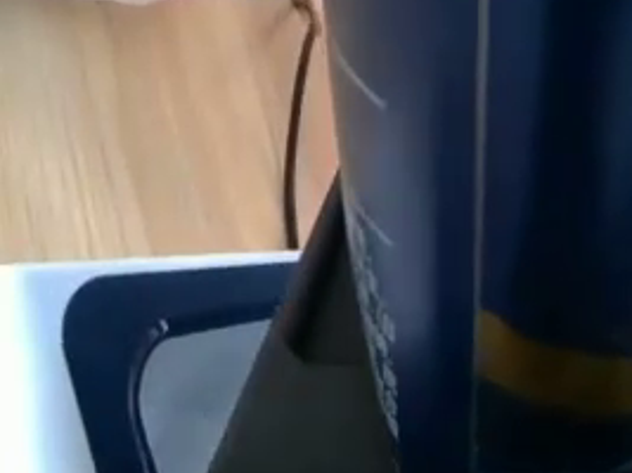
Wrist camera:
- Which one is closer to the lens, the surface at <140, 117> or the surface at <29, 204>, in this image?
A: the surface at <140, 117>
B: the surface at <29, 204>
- B
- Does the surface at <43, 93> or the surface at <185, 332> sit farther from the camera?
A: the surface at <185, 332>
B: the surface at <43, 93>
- B
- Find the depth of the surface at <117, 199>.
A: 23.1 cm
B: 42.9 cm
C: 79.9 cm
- A
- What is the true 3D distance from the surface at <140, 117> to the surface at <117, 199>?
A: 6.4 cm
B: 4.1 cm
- B
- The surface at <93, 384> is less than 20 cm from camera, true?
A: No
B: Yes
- B
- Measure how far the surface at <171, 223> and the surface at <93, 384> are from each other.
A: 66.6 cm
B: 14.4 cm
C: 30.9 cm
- B
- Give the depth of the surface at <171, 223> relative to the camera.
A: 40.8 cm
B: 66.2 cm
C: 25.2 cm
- C
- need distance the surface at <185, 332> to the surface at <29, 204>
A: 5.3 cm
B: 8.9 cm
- B
